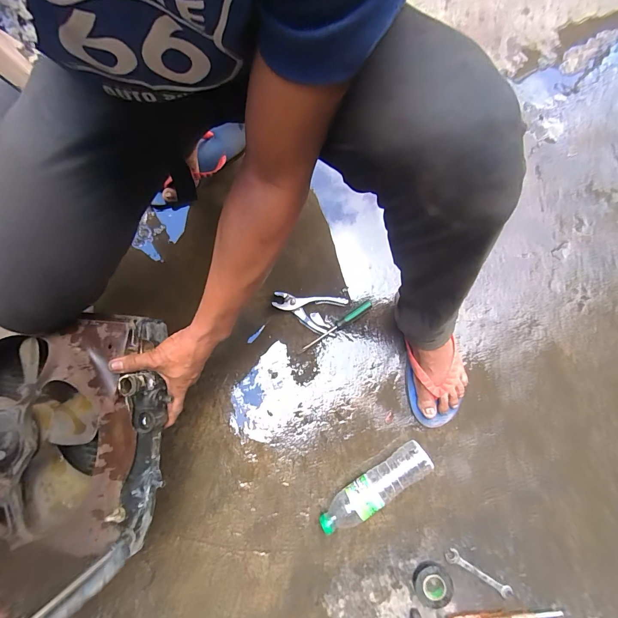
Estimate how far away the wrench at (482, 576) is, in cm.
59.9
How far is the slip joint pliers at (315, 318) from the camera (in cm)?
68.5
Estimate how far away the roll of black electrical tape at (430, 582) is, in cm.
58.9
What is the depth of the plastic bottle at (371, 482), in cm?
60.9
